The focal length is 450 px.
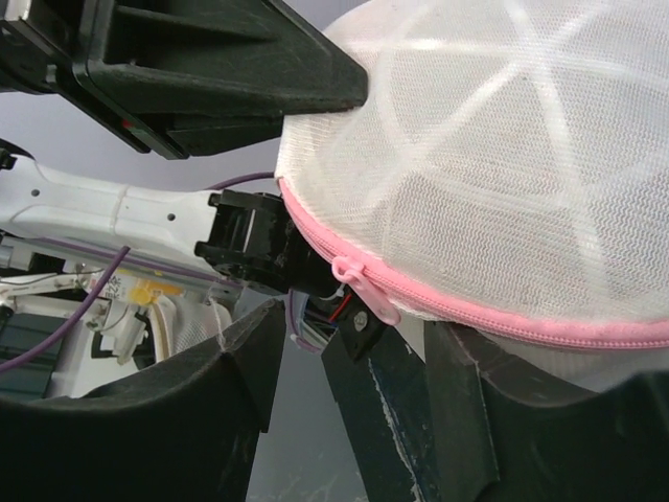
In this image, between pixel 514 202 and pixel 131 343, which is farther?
pixel 131 343

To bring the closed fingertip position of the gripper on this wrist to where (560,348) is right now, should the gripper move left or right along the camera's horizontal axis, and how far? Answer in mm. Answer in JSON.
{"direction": "right", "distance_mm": 52}

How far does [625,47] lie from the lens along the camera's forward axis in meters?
0.111

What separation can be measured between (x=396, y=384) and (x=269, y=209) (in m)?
0.186

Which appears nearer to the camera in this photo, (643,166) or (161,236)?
(643,166)

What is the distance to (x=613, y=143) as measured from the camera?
0.105m

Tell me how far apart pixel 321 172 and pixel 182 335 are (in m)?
0.600

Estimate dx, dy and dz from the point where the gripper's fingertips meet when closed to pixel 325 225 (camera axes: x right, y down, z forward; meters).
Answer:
(-0.008, -0.027, -0.012)

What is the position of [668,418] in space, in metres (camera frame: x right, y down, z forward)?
(0.024, 0.012, 0.030)

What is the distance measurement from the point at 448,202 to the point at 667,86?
0.060m

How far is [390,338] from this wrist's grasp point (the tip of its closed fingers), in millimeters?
258

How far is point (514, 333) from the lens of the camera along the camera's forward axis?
109mm

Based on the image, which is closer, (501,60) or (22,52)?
(501,60)

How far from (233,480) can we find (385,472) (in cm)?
28.8

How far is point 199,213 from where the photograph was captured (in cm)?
41.3

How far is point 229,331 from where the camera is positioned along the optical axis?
0.372 ft

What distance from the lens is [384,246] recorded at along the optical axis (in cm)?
12.6

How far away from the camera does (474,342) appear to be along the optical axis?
0.099m

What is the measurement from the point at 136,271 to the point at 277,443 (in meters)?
0.389

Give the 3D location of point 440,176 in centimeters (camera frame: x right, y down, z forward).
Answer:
(2.9, -2.0, 12.2)

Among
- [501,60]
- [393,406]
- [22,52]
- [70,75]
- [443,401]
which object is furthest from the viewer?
[393,406]

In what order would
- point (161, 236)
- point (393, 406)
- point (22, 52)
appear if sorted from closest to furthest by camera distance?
point (22, 52) → point (393, 406) → point (161, 236)

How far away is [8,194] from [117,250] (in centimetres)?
24.1

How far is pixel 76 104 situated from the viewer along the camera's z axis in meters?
0.155

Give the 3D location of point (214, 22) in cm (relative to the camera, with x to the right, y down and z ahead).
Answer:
(-3.8, -7.4, 15.1)

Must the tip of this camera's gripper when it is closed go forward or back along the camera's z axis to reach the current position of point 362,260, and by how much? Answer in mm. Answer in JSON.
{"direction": "back", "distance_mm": 20}

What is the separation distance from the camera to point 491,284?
0.112 metres
